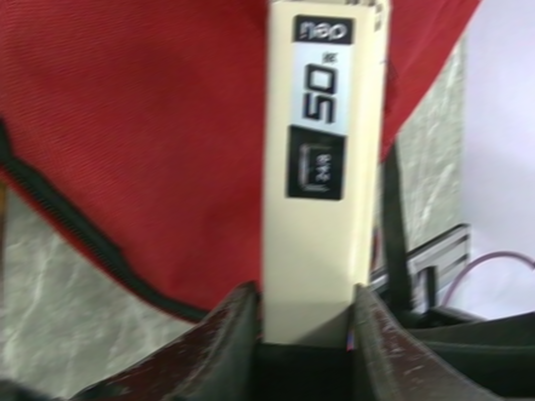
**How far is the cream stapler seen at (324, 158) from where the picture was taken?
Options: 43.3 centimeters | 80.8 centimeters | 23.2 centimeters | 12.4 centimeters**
12.4 centimeters

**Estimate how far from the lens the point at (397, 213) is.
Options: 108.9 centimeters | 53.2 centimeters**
53.2 centimeters

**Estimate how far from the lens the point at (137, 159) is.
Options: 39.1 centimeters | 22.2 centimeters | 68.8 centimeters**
22.2 centimeters

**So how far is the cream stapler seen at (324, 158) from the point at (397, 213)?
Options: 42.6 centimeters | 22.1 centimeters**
42.6 centimeters

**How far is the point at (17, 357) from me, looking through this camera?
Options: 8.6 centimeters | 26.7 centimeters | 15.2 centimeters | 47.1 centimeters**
26.7 centimeters

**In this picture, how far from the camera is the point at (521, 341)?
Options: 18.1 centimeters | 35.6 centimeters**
18.1 centimeters

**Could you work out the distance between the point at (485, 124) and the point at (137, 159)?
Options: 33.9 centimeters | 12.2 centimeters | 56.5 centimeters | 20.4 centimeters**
56.5 centimeters

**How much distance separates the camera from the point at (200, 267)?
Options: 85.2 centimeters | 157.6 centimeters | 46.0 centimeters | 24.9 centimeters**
24.9 centimeters

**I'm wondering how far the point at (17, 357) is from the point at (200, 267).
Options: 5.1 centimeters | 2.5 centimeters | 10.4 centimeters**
10.4 centimeters

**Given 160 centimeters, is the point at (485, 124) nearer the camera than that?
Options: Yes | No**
Yes

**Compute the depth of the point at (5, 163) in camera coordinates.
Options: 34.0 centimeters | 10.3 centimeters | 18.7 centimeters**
18.7 centimeters

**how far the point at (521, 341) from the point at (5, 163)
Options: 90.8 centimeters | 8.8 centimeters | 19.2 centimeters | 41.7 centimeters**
19.2 centimeters

